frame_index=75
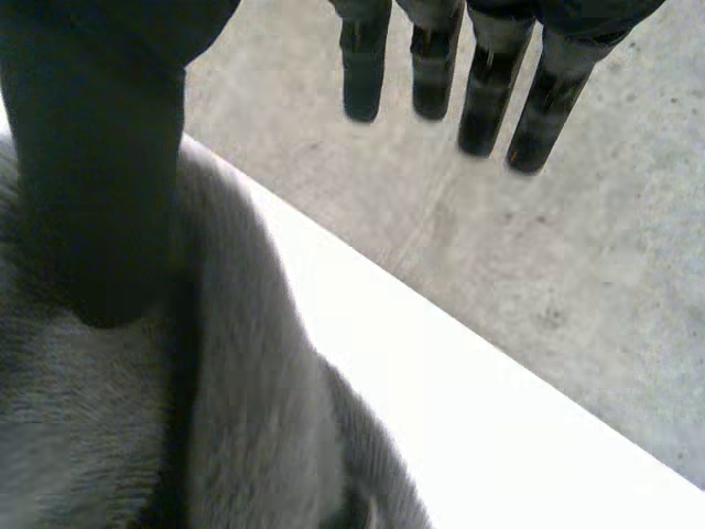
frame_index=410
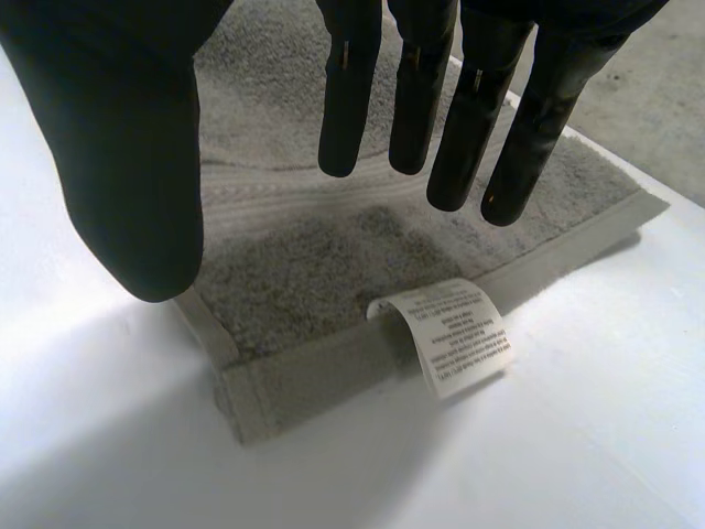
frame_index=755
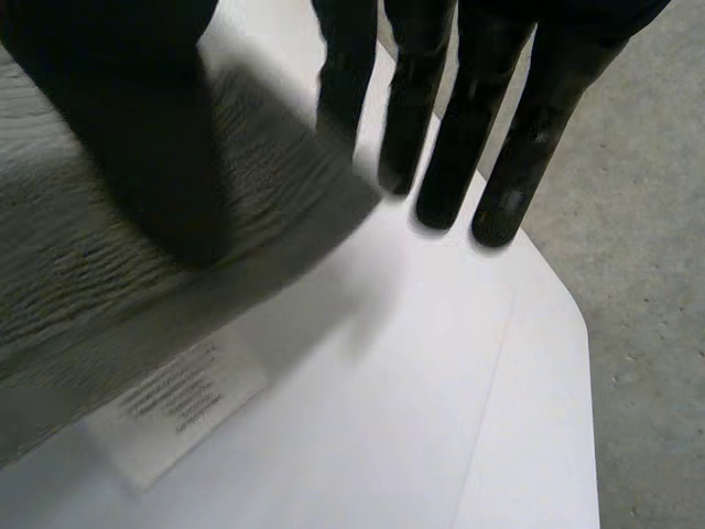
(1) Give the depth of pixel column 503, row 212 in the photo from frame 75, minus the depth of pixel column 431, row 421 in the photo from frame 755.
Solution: 0.334 metres
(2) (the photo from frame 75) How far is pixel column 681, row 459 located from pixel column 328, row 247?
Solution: 0.480 metres
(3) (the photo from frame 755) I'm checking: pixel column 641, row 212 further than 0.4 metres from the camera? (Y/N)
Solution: Y
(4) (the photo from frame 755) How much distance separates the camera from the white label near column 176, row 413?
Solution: 0.132 metres
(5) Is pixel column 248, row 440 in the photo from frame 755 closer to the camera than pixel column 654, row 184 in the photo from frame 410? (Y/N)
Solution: Y
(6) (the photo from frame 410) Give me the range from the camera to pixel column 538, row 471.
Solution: 0.133 metres
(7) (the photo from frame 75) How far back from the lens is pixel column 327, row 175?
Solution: 0.670 metres
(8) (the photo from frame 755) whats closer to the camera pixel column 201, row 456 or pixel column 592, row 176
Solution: pixel column 201, row 456
